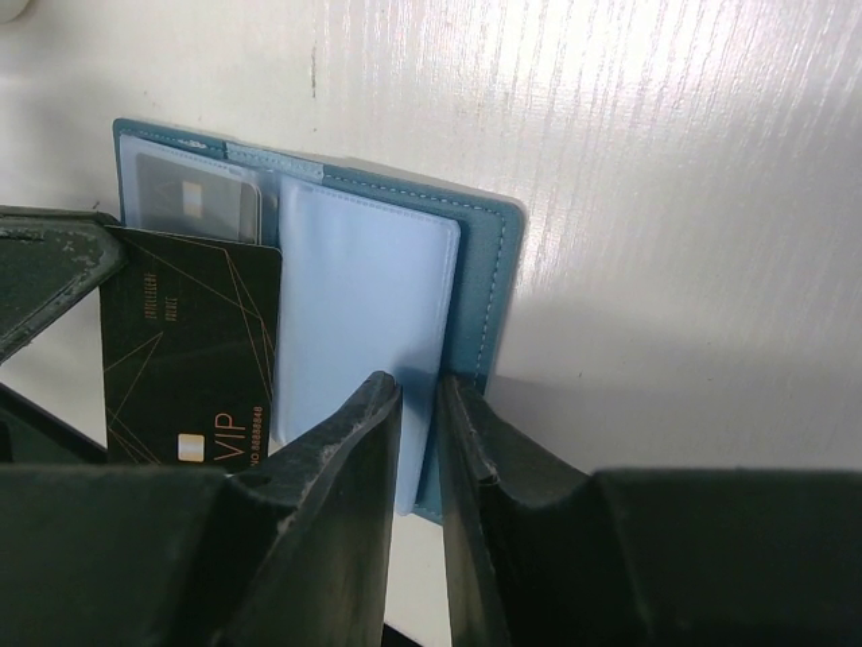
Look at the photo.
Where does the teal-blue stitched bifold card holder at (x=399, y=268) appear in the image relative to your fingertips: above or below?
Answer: Above
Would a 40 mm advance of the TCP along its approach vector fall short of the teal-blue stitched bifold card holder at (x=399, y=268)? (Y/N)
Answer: N
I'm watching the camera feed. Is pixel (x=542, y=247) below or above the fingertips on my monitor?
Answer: Above
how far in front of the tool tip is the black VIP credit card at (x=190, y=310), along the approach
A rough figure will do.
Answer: Approximately 30 mm
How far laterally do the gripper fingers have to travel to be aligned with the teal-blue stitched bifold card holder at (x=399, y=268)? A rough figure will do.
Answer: 6 mm to the left
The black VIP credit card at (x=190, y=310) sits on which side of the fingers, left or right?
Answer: Left
